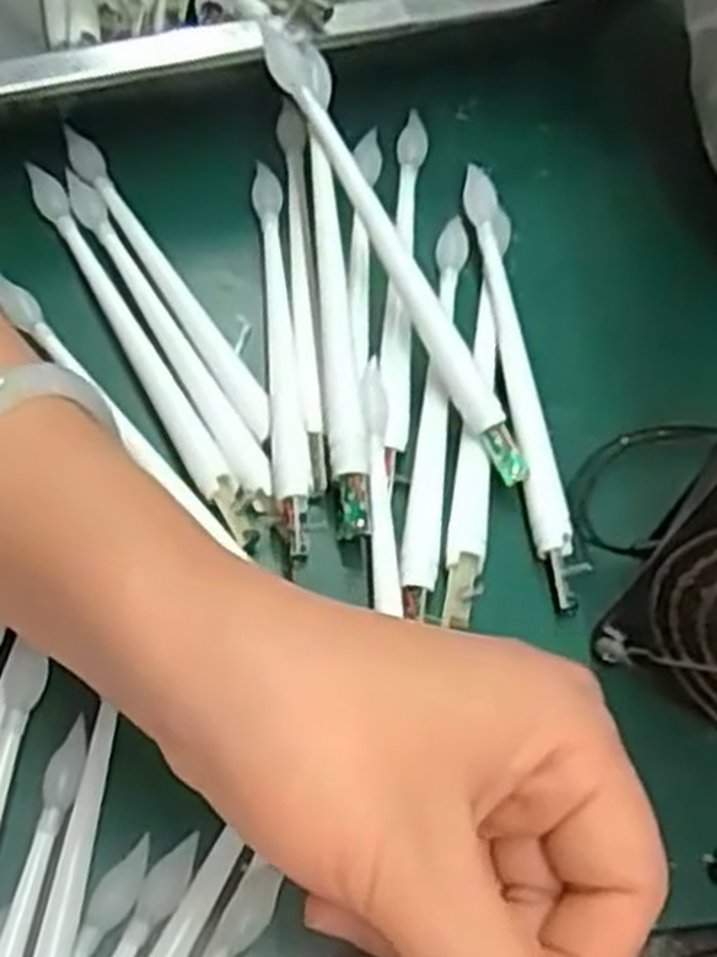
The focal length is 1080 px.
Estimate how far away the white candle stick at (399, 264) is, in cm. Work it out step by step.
Edge pixels: (269, 16), (523, 480)
Real size ≈ 16.2 cm
Apparent size = √((523 − 269)² + (480 − 16)²) = 529 px
Depth = focal length × real size ÷ apparent size = 1080 × 16.2 ÷ 529 = 33.1 cm
